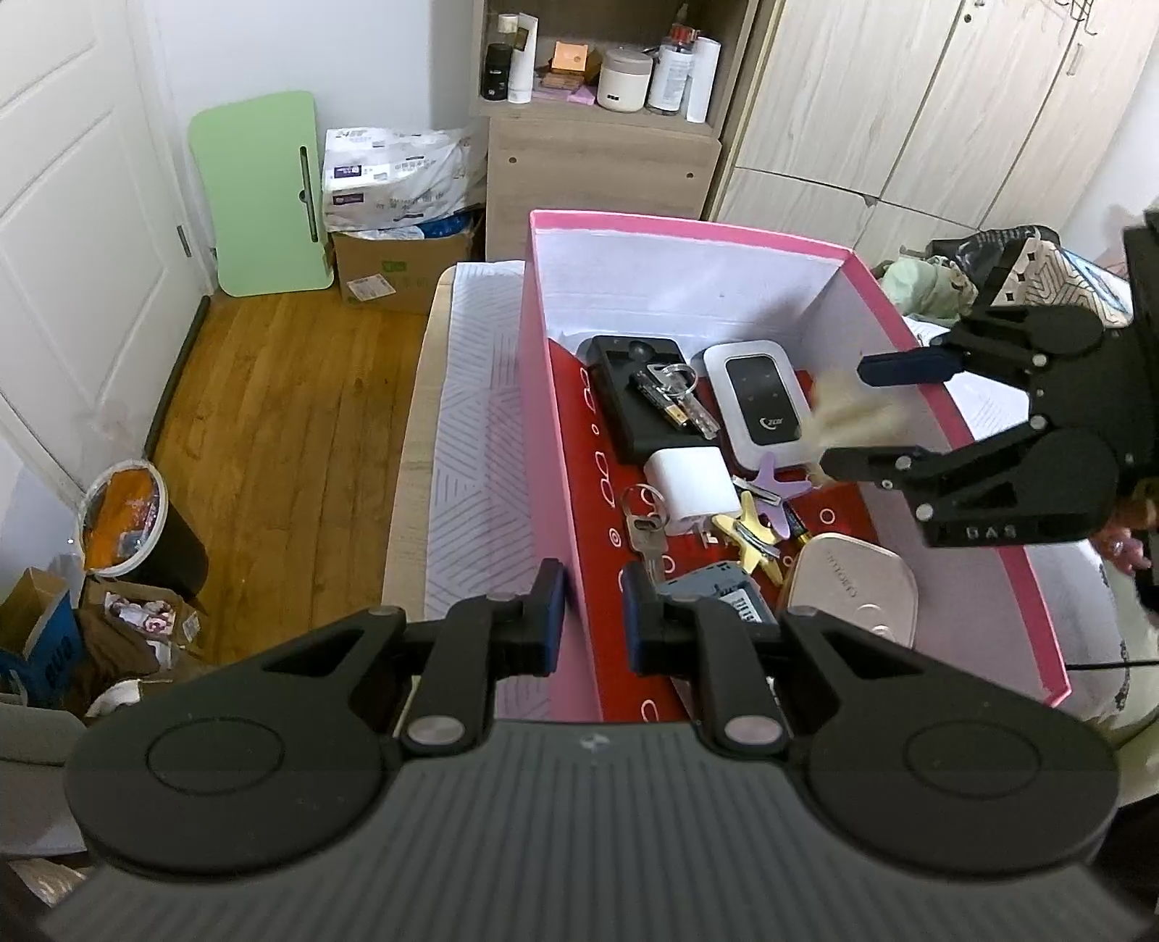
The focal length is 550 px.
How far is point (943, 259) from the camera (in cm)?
108.4
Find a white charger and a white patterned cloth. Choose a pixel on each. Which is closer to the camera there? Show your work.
White charger: at (687, 487), depth ≈ 27.4 cm
White patterned cloth: at (471, 448), depth ≈ 30.5 cm
Compare the depths: 27.4 < 30.5
Closer: white charger
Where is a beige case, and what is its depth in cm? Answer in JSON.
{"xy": [855, 588], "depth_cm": 24.5}
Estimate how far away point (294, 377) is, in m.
1.195
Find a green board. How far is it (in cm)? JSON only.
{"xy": [260, 196], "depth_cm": 112.2}
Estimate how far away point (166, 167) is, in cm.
94.1
